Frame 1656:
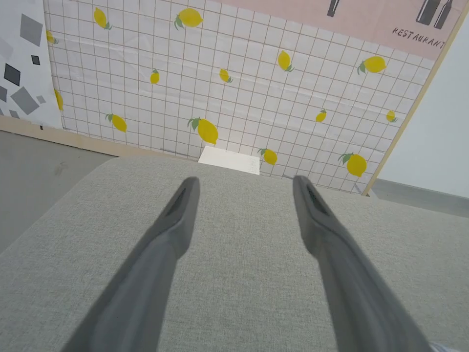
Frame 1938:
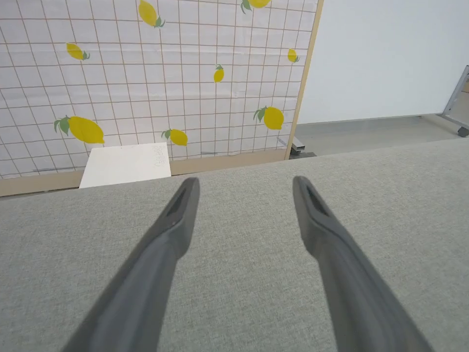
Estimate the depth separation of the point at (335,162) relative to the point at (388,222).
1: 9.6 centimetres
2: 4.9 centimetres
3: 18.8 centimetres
1
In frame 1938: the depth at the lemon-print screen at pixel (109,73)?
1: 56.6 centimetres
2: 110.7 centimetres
1
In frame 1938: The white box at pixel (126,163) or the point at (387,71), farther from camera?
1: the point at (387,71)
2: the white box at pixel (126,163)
1
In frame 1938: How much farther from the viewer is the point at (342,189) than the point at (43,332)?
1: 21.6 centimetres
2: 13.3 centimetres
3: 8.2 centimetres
2
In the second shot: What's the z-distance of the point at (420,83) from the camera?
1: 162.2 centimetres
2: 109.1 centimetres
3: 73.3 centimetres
2
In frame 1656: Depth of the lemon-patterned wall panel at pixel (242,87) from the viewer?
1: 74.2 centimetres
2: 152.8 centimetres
1
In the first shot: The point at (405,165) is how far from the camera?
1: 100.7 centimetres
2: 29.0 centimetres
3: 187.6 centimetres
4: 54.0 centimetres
1
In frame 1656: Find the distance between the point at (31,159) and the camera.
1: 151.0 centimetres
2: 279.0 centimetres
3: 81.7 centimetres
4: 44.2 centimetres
3
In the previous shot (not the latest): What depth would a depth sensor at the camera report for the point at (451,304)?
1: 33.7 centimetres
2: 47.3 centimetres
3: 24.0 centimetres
3
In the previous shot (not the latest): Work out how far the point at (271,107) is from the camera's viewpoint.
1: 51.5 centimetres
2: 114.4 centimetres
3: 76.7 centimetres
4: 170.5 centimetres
3
